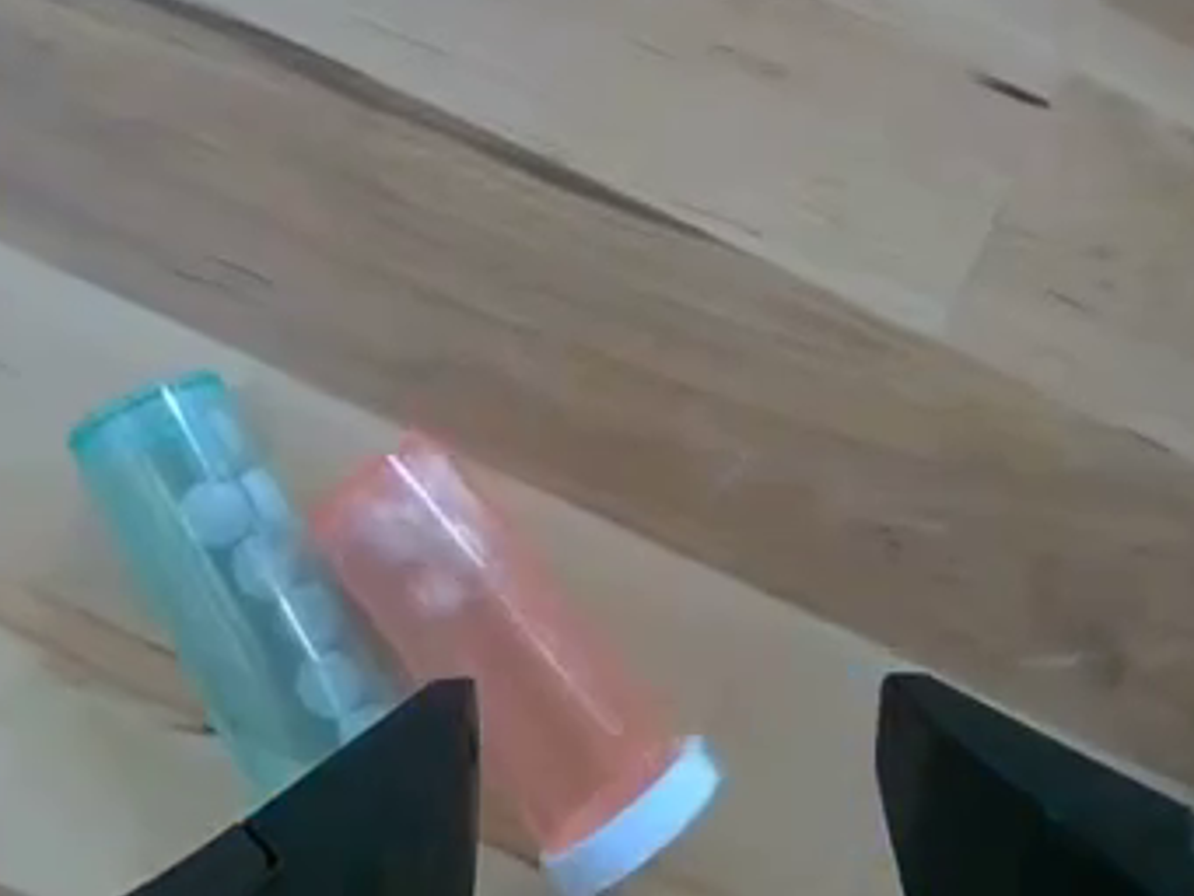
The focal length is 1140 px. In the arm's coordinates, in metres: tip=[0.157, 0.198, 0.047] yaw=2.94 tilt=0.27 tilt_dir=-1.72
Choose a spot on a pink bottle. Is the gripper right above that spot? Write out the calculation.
Pink bottle: pixel (470, 624)
Where the gripper would land: (669, 618)
Gap right in the picture ≈ -0.029 m
Gap up in the picture ≈ 0.000 m
Picture right, in the arm's axes = (cos(yaw), sin(yaw)) = (cos(2.94), sin(2.94)) = (-0.980, 0.200)
Picture up, in the arm's axes = (-sin(yaw), cos(yaw)) = (-0.200, -0.980)
Move = gap right × picture right + gap up × picture up = -0.029 × (-0.980, 0.200) + 0.000 × (-0.200, -0.980) = (0.028, -0.006) m
New position = tip + move = (0.157, 0.198) + (0.028, -0.006) = (0.185, 0.192) m
Length of the move = √(0.028² + (-0.006)²) = 0.029 m
Lined up (within 0.02 m)? 0.029 ≥ 0.02, so no
